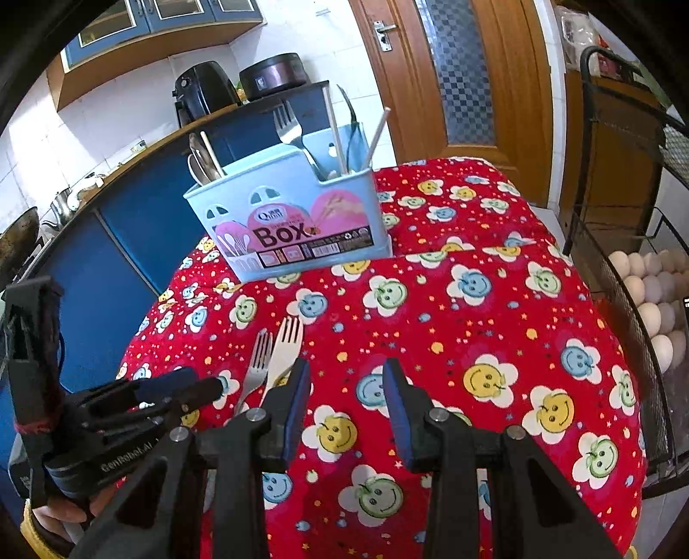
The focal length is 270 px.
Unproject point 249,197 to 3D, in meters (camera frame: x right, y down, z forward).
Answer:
(-0.088, -0.093, 0.217)

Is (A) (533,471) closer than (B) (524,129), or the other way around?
(A) (533,471)

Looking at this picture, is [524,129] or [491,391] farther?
[524,129]

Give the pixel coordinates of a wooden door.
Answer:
(465, 73)

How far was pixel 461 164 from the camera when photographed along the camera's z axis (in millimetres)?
369

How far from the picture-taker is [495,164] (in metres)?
1.07

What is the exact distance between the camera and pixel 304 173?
0.657ft

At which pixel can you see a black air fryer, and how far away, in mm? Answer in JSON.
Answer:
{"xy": [203, 93], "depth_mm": 667}

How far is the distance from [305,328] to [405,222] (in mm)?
184

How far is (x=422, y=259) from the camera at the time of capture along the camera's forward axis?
234 millimetres

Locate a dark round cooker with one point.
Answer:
[274,75]

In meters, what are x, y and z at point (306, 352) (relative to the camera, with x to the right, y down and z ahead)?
(-0.032, 0.045, 0.218)

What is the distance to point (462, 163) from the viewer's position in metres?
0.37

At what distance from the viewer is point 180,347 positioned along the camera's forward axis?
26.6 centimetres

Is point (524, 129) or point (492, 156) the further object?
point (492, 156)

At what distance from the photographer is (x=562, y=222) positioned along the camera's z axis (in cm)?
92.8

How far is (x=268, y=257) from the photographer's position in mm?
272

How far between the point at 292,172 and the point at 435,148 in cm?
126.2

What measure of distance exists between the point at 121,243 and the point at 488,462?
2.449 feet

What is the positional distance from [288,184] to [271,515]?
0.26 m
